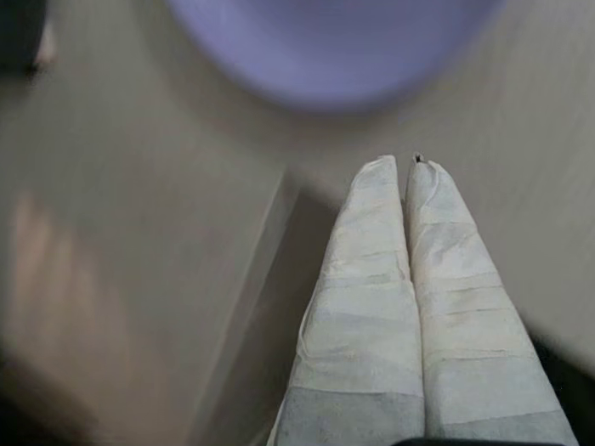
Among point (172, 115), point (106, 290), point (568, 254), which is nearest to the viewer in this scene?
point (568, 254)

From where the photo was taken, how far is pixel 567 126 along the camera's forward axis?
23.6cm

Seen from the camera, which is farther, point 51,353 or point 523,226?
point 51,353

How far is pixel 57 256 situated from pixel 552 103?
1.260 ft

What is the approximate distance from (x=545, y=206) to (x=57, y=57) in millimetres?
313

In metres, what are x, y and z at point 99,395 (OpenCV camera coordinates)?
(-0.178, 0.156, 0.518)

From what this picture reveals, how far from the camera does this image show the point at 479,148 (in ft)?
0.852

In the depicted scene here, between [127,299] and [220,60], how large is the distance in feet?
0.741

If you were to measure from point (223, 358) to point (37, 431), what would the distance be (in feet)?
1.063

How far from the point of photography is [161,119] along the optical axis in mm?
344

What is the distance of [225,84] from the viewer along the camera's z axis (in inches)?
12.21

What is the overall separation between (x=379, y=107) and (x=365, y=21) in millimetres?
42

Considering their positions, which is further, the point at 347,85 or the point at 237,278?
the point at 237,278

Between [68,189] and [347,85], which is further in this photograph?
[68,189]

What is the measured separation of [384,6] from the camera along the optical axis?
9.86 inches

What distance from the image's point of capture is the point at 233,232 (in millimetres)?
351

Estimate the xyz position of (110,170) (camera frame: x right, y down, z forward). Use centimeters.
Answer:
(-12.6, -3.6, 38.4)

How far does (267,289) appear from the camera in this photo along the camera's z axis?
364mm

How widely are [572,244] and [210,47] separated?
206 millimetres

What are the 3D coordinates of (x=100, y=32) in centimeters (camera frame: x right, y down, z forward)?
(-11.9, -11.5, 33.9)

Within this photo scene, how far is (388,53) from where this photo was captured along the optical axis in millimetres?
249

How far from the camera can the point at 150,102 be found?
0.343 m

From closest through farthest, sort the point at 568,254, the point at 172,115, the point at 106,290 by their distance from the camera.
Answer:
the point at 568,254, the point at 172,115, the point at 106,290
